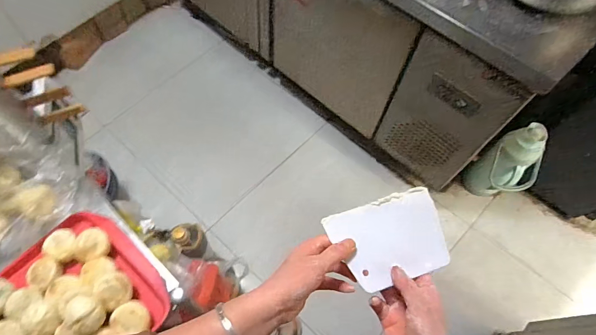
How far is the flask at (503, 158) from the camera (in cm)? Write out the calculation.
Edges: (470, 194), (544, 126)
True span ≈ 38.9 cm
Span in pixels = √((544 − 470)² + (194 − 126)²) = 100 px
Focal length ≈ 350 px
Distance from the camera = focal length × true span / span in pixels = 350 × 38.9 / 100 = 136.2 cm
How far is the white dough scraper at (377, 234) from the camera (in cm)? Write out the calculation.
Edges: (329, 241), (434, 203)
True span ≈ 12.8 cm
Span in pixels = √((434 − 329)² + (241 − 203)²) = 112 px
Distance from the camera = focal length × true span / span in pixels = 350 × 12.8 / 112 = 40.0 cm
